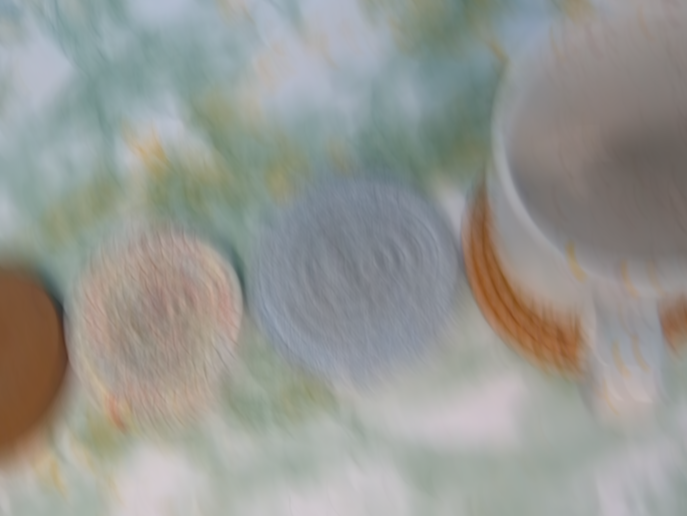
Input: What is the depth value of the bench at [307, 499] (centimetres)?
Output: 27.9 centimetres
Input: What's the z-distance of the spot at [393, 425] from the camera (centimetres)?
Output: 28.3 centimetres
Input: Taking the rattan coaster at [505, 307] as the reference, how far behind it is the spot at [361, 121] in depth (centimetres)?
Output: 4.6 centimetres
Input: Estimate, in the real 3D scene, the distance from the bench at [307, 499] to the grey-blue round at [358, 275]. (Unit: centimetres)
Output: 10.6 centimetres
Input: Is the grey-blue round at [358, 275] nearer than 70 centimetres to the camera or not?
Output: yes
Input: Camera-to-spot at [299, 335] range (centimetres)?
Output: 29.6 centimetres
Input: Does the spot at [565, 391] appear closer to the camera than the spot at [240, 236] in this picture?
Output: yes
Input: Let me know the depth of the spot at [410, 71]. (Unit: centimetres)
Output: 33.6 centimetres
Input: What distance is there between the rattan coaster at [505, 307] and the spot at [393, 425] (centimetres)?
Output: 7.3 centimetres
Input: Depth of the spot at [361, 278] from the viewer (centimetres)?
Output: 30.1 centimetres
